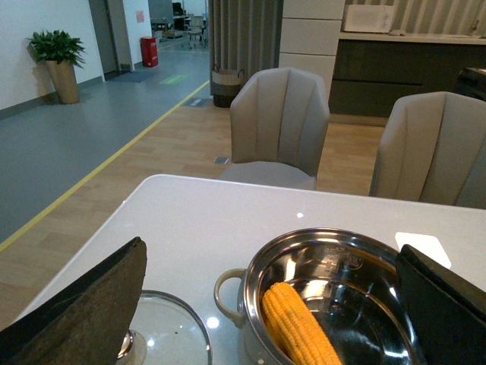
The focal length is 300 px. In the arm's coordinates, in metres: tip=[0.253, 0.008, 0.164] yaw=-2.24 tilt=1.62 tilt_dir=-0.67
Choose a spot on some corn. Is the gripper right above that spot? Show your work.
Corn: pixel (300, 328)
Where the gripper would land: below the picture
Gap right in the picture ≈ 0.062 m
Gap up in the picture ≈ 0.151 m
Picture right, in the arm's axes = (cos(yaw), sin(yaw)) = (cos(-2.24), sin(-2.24)) = (-0.620, -0.784)
Picture up, in the arm's axes = (-sin(yaw), cos(yaw)) = (0.784, -0.620)
Move = gap right * picture right + gap up * picture up = 0.062 * (-0.620, -0.784) + 0.151 * (0.784, -0.620) = (0.080, -0.142) m
Target = tip + move = (0.253, 0.008) + (0.080, -0.142) = (0.333, -0.134) m
Length of the move = sqrt(0.080^2 + (-0.142)^2) = 0.163 m
Lined up (within 0.02 m)? 0.163 >= 0.02, so no
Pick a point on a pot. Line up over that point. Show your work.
Pot: pixel (247, 293)
Where the gripper would land: below the picture
Gap right in the picture ≈ 0.003 m
Gap up in the picture ≈ 0.181 m
Picture right, in the arm's axes = (cos(yaw), sin(yaw)) = (cos(-2.24), sin(-2.24)) = (-0.620, -0.784)
Picture up, in the arm's axes = (-sin(yaw), cos(yaw)) = (0.784, -0.620)
Move = gap right * picture right + gap up * picture up = 0.003 * (-0.620, -0.784) + 0.181 * (0.784, -0.620) = (0.140, -0.115) m
Target = tip + move = (0.253, 0.008) + (0.140, -0.115) = (0.393, -0.107) m
Length of the move = sqrt(0.140^2 + (-0.115)^2) = 0.181 m
Lined up to begin with (within 0.02 m)? 0.181 >= 0.02, so no
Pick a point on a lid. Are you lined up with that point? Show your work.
Lid: pixel (175, 327)
Where the gripper would land: below the picture
Gap right in the picture ≈ -0.103 m
Gap up in the picture ≈ 0.228 m
Picture right, in the arm's axes = (cos(yaw), sin(yaw)) = (cos(-2.24), sin(-2.24)) = (-0.620, -0.784)
Picture up, in the arm's axes = (-sin(yaw), cos(yaw)) = (0.784, -0.620)
Move = gap right * picture right + gap up * picture up = -0.103 * (-0.620, -0.784) + 0.228 * (0.784, -0.620) = (0.243, -0.061) m
Target = tip + move = (0.253, 0.008) + (0.243, -0.061) = (0.496, -0.053) m
Length of the move = sqrt(0.243^2 + (-0.061)^2) = 0.251 m
Lined up (within 0.02 m)? 0.251 >= 0.02, so no
